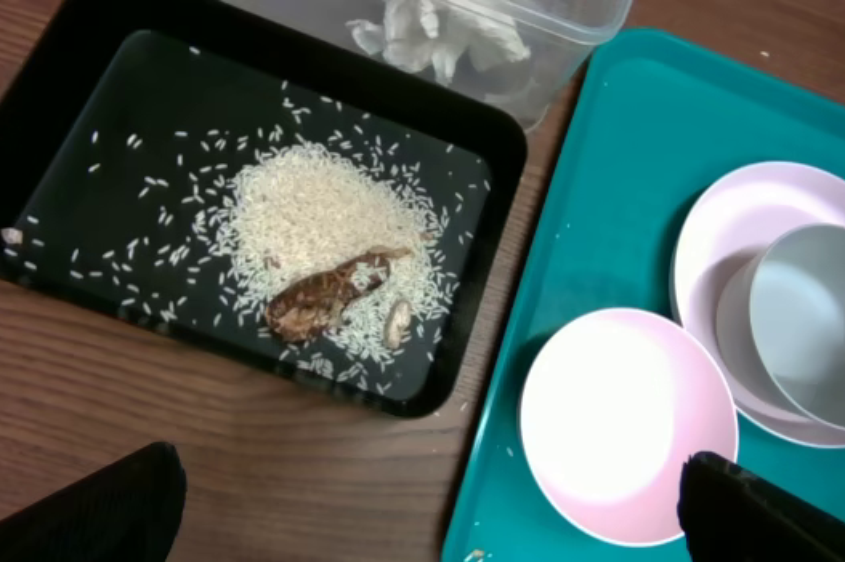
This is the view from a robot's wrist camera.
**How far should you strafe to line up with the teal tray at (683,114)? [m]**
Should be 0.179 meters right.

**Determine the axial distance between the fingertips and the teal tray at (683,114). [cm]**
It's 32.0 centimeters.

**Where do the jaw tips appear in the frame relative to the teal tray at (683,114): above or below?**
In the frame, the jaw tips are below the teal tray at (683,114).

